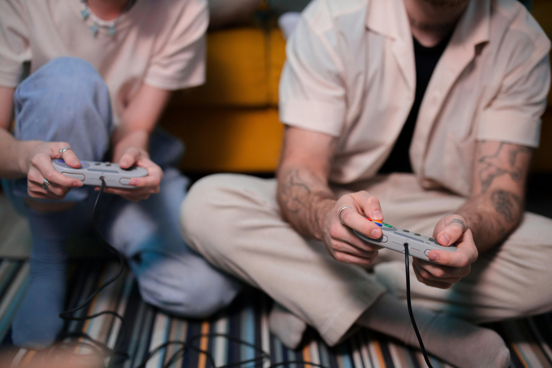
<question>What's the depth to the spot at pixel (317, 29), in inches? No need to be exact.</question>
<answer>44 inches.</answer>
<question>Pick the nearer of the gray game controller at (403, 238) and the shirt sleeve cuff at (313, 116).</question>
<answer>The gray game controller.</answer>
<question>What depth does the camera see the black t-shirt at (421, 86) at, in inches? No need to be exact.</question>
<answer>45 inches.</answer>
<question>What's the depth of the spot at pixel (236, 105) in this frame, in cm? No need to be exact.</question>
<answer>144 centimetres.</answer>
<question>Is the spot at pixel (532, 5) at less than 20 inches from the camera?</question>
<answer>No.</answer>
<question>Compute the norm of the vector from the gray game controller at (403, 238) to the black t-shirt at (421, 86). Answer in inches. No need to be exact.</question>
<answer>16 inches.</answer>
